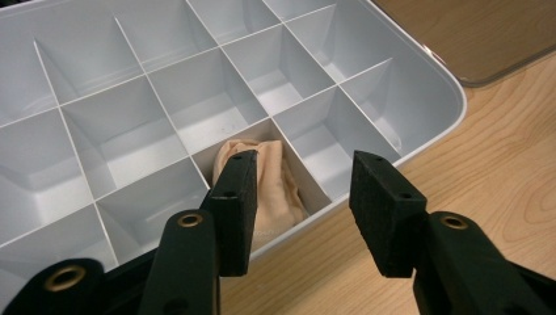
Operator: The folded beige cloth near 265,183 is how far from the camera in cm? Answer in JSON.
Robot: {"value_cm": 19.4}
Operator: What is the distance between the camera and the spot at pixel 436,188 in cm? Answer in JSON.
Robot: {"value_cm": 24.9}
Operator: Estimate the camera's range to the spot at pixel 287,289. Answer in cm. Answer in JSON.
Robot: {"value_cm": 20.5}
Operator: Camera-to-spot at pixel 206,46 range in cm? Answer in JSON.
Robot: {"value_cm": 26.5}
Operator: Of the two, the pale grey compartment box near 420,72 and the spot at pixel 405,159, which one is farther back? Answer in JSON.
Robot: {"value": "pale grey compartment box near 420,72"}
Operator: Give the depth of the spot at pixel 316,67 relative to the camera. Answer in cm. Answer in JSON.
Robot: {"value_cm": 23.4}
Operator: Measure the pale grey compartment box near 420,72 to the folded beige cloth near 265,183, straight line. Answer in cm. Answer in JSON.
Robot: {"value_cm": 14.8}
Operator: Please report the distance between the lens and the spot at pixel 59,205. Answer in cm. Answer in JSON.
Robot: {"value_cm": 21.8}
